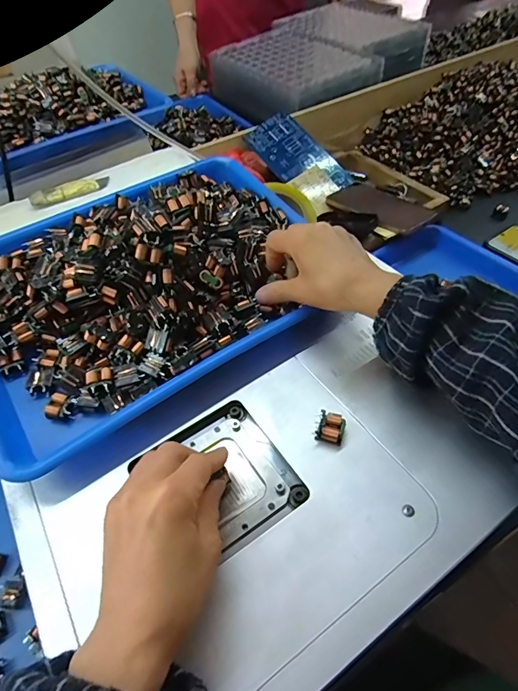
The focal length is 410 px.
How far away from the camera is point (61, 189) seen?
488 mm

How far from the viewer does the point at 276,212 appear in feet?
1.376

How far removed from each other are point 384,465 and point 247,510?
9.9 cm

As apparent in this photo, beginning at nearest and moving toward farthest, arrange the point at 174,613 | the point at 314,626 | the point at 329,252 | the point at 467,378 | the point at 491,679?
1. the point at 174,613
2. the point at 314,626
3. the point at 467,378
4. the point at 329,252
5. the point at 491,679

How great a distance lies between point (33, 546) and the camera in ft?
0.871

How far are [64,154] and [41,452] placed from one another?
19.16 inches

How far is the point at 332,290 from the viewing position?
1.022 feet

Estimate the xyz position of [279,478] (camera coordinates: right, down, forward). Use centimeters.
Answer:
(1.5, 9.4, 28.9)

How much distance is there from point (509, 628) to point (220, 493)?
1.043 meters

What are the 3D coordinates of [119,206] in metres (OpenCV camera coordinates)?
(-0.142, -0.141, 0.416)

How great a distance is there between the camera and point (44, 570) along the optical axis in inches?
10.08

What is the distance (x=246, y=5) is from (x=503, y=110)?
85.7cm

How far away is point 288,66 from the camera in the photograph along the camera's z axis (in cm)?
90.6

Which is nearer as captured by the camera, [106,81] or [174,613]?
[174,613]

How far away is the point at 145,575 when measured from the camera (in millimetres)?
196

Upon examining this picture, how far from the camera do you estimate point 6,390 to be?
333 mm

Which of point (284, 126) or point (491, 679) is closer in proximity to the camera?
point (491, 679)

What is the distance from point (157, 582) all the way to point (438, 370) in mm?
206

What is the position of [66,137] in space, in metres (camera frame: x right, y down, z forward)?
(-0.281, -0.303, 0.597)

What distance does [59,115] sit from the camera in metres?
0.610

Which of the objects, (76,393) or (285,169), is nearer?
(76,393)

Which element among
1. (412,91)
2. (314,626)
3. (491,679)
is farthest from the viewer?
(412,91)

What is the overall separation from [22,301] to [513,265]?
593 millimetres
